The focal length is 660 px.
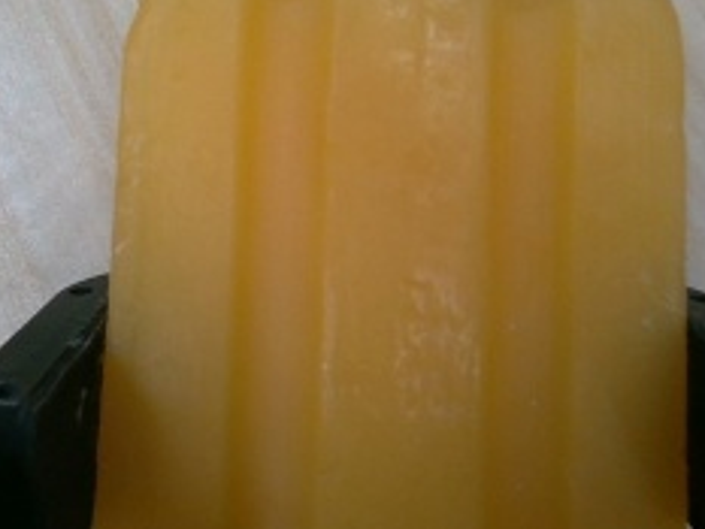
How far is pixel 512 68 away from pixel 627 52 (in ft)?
0.047

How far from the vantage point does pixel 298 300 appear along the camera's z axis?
0.244 feet

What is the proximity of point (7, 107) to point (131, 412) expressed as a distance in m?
0.062

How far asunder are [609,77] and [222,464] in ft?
0.212

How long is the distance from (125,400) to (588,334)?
0.054 meters

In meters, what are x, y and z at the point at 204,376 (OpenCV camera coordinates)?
(-0.017, 0.013, 0.075)

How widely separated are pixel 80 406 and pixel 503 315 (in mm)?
49

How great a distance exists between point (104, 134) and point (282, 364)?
2.28 inches

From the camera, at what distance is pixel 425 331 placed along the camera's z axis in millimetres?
74

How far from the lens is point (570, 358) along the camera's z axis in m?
0.077

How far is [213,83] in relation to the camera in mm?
76

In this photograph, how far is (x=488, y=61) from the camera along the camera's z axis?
0.079 m

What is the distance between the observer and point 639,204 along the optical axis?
0.262ft

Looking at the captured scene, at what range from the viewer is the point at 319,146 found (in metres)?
0.076

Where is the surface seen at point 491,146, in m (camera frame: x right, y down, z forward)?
(0.016, -0.014, 0.078)

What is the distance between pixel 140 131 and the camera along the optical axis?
76 mm

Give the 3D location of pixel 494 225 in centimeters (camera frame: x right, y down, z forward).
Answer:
(1.6, -0.5, 7.7)

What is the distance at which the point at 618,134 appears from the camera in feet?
0.263
